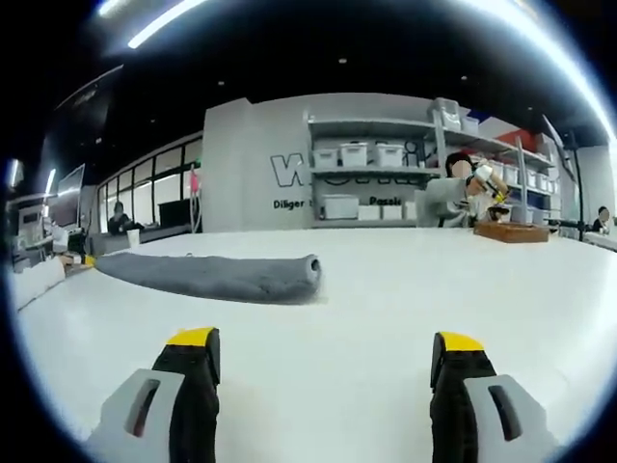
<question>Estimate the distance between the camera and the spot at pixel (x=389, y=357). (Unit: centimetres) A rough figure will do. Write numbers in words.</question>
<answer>Thirteen centimetres</answer>
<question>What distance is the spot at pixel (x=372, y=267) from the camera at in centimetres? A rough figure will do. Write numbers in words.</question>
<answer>Thirty-seven centimetres</answer>
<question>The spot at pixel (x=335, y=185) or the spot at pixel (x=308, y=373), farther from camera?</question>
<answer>The spot at pixel (x=335, y=185)</answer>
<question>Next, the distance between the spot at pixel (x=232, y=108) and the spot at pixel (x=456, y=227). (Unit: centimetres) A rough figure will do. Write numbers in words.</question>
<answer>Three hundred nineteen centimetres</answer>
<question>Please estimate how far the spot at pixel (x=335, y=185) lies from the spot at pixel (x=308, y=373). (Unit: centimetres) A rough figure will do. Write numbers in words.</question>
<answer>Two hundred sixty-three centimetres</answer>
